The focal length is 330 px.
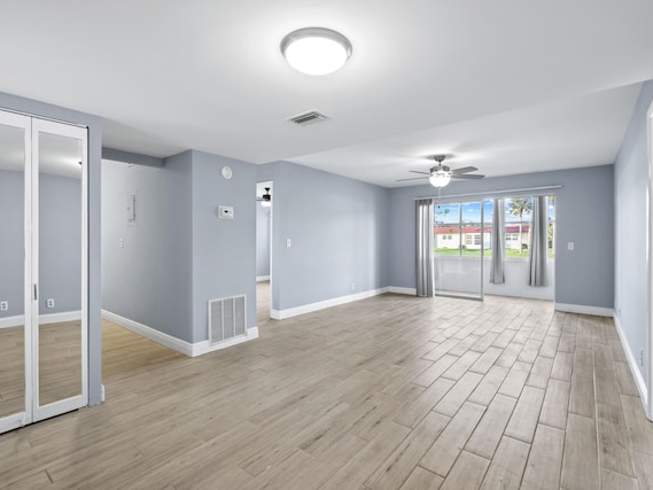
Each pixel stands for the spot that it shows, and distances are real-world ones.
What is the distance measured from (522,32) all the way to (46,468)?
11.5ft

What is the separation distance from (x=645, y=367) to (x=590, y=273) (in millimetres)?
3627

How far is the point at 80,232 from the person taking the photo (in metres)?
2.62

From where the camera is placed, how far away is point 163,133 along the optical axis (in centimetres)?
321

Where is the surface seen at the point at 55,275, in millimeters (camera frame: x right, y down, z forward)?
(-2065, 237, 2537)

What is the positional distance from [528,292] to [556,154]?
12.3 ft

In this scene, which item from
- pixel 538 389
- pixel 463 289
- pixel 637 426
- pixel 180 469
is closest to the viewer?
pixel 180 469

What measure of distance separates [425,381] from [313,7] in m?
2.93

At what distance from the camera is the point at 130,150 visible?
3.82 meters

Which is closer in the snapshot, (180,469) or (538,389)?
(180,469)

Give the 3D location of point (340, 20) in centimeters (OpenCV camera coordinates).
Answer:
(6, -105, 155)

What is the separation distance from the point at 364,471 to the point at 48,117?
324 cm

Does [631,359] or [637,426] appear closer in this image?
[637,426]

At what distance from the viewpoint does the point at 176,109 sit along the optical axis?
8.63ft

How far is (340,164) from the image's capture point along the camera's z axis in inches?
219

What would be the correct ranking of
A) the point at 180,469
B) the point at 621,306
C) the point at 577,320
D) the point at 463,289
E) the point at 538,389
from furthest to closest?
the point at 463,289 → the point at 577,320 → the point at 621,306 → the point at 538,389 → the point at 180,469

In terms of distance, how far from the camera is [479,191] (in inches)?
265

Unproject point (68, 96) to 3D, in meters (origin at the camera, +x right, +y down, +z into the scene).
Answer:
(-1.84, -1.05, 2.37)

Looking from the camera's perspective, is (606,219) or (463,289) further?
(463,289)

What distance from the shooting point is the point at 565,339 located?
4.28m

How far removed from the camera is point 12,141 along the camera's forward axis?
2343 mm

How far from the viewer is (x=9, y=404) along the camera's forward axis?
2.32 m

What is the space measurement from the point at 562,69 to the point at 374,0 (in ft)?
4.42
